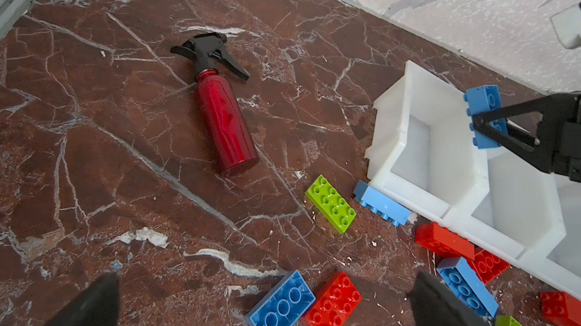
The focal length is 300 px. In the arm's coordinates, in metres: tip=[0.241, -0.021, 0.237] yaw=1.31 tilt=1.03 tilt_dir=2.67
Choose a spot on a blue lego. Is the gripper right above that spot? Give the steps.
Blue lego: pixel (288, 301)
Spot straight below the gripper: (178, 304)
Error right in the image ~ 0.105 m
Error up in the image ~ 0.001 m
Image right, in the arm's axes = (cos(yaw), sin(yaw)) = (cos(1.31), sin(1.31)) = (0.258, 0.966)
Image up, in the arm's axes = (-sin(yaw), cos(yaw)) = (-0.966, 0.258)
Move = error right * image right + error up * image up = 0.105 * (0.258, 0.966) + 0.001 * (-0.966, 0.258) = (0.026, 0.102) m
Goal = tip + move = (0.241, -0.021) + (0.026, 0.102) = (0.267, 0.081) m
Distance to move = sqrt(0.026**2 + 0.102**2) = 0.105 m
Lined up (within 0.02 m)? 0.105 >= 0.02, so no
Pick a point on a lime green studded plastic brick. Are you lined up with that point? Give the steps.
Lime green studded plastic brick: pixel (321, 193)
Spot straight below the gripper: (178, 304)
Error right in the image ~ 0.158 m
Error up in the image ~ 0.111 m
Image right, in the arm's axes = (cos(yaw), sin(yaw)) = (cos(1.31), sin(1.31)) = (0.258, 0.966)
Image up, in the arm's axes = (-sin(yaw), cos(yaw)) = (-0.966, 0.258)
Move = error right * image right + error up * image up = 0.158 * (0.258, 0.966) + 0.111 * (-0.966, 0.258) = (-0.066, 0.181) m
Goal = tip + move = (0.241, -0.021) + (-0.066, 0.181) = (0.175, 0.160) m
Distance to move = sqrt((-0.066)**2 + 0.181**2) = 0.193 m
Lined up (within 0.02 m)? 0.193 >= 0.02, so no
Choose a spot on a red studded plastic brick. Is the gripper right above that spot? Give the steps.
Red studded plastic brick: pixel (339, 297)
Spot straight below the gripper: (178, 304)
Error right in the image ~ 0.161 m
Error up in the image ~ 0.005 m
Image right, in the arm's axes = (cos(yaw), sin(yaw)) = (cos(1.31), sin(1.31)) = (0.258, 0.966)
Image up, in the arm's axes = (-sin(yaw), cos(yaw)) = (-0.966, 0.258)
Move = error right * image right + error up * image up = 0.161 * (0.258, 0.966) + 0.005 * (-0.966, 0.258) = (0.037, 0.157) m
Goal = tip + move = (0.241, -0.021) + (0.037, 0.157) = (0.278, 0.136) m
Distance to move = sqrt(0.037**2 + 0.157**2) = 0.161 m
Lined up (within 0.02 m)? 0.161 >= 0.02, so no
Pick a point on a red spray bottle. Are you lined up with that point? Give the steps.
Red spray bottle: pixel (205, 50)
Spot straight below the gripper: (178, 304)
Error right in the image ~ -0.006 m, ignoring height (the point only appears right of the landing spot because of the viewpoint)
Error up in the image ~ 0.266 m
Image right, in the arm's axes = (cos(yaw), sin(yaw)) = (cos(1.31), sin(1.31)) = (0.258, 0.966)
Image up, in the arm's axes = (-sin(yaw), cos(yaw)) = (-0.966, 0.258)
Move = error right * image right + error up * image up = -0.006 * (0.258, 0.966) + 0.266 * (-0.966, 0.258) = (-0.259, 0.063) m
Goal = tip + move = (0.241, -0.021) + (-0.259, 0.063) = (-0.018, 0.042) m
Distance to move = sqrt((-0.259)**2 + 0.063**2) = 0.267 m
Lined up (within 0.02 m)? 0.267 >= 0.02, so no
